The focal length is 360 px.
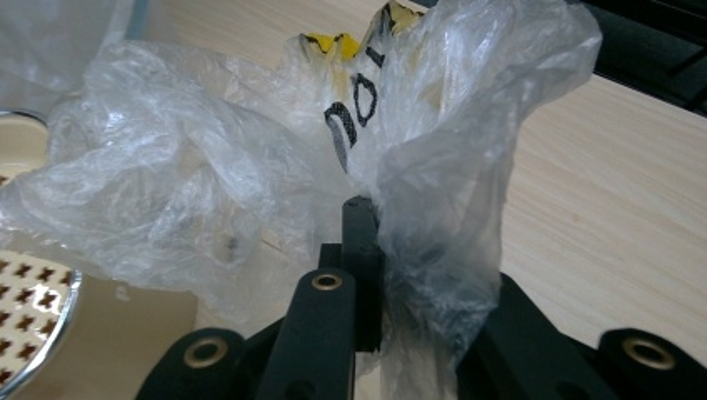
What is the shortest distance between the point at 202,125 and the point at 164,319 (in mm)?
132

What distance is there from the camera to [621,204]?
0.288 meters

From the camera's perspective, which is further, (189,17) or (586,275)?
(189,17)

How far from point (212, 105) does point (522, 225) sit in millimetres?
238

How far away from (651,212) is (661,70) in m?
1.216

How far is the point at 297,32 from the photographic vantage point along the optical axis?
38.4cm

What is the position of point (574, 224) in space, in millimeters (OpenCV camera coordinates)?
(173, 19, 281)

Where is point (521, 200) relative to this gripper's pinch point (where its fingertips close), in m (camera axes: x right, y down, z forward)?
(0.127, -0.006, 0.179)

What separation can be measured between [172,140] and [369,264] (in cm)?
10.6

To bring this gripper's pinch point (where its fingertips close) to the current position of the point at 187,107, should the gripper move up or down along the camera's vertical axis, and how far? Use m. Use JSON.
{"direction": "up", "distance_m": 0.045}

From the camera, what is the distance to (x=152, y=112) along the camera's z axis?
0.489ft

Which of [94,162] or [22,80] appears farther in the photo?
[22,80]

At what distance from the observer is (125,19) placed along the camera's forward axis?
10.10 inches

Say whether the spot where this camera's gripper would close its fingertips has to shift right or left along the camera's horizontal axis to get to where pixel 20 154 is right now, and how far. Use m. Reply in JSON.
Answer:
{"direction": "left", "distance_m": 0.180}

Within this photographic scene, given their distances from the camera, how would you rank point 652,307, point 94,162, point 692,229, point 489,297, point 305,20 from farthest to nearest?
point 305,20 → point 692,229 → point 652,307 → point 94,162 → point 489,297

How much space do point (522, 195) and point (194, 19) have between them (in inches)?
15.09

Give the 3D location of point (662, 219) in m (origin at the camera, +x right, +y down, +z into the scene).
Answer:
(0.243, 0.015, 0.282)

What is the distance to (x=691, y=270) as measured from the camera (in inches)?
10.37

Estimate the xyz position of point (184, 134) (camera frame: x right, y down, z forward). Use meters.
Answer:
(-0.069, -0.027, 0.147)

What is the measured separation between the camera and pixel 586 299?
25.5 cm

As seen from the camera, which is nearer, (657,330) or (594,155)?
(657,330)

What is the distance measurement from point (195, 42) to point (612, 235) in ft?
1.396

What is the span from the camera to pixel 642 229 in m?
0.279

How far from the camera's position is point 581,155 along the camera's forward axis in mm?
309

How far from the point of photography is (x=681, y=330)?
24.5 centimetres

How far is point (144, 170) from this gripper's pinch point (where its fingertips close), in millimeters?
92

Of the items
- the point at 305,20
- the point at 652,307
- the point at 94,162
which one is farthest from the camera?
the point at 305,20
